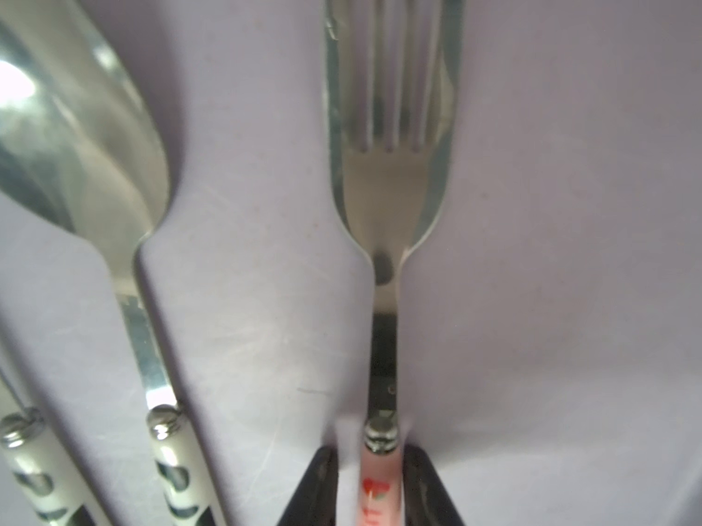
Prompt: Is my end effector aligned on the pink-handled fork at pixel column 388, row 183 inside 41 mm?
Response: No

